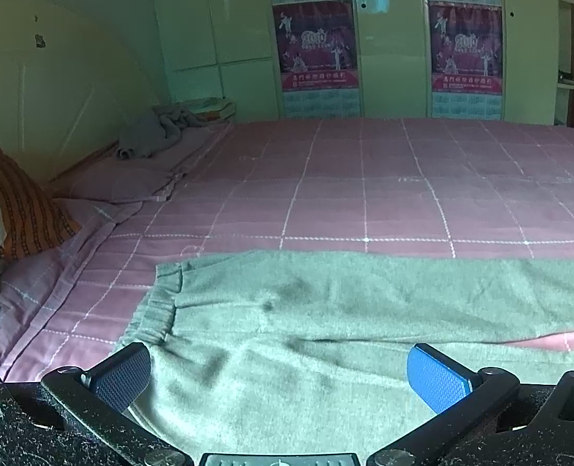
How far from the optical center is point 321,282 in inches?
23.31

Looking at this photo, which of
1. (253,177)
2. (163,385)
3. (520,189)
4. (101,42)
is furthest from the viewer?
(101,42)

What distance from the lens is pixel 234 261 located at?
2.135ft

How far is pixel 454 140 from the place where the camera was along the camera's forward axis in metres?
1.115

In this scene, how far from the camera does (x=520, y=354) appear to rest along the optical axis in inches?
16.07

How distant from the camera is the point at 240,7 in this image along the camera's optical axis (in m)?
1.663

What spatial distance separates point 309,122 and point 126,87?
2.494 feet

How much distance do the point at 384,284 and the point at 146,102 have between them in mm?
1404

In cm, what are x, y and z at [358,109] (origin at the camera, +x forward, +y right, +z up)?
(185.4, 34.9, 61.0)

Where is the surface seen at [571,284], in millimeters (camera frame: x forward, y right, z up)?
(506, 454, -77)

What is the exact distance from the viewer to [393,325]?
48.2 cm

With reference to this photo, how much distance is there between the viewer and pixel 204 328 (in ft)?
1.693

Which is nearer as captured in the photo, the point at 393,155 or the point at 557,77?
the point at 393,155

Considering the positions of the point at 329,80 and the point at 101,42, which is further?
the point at 329,80

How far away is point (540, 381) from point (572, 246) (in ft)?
1.143

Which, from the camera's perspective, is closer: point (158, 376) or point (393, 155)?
point (158, 376)

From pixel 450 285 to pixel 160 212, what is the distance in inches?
24.70

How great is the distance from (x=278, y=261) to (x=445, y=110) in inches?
60.65

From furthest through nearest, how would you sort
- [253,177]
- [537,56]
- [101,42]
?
1. [537,56]
2. [101,42]
3. [253,177]

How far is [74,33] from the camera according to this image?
108.7 centimetres

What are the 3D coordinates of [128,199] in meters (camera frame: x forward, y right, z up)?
(0.919, -0.390, 0.086)

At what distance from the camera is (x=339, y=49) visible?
5.642ft

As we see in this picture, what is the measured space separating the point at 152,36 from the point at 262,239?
1.510m
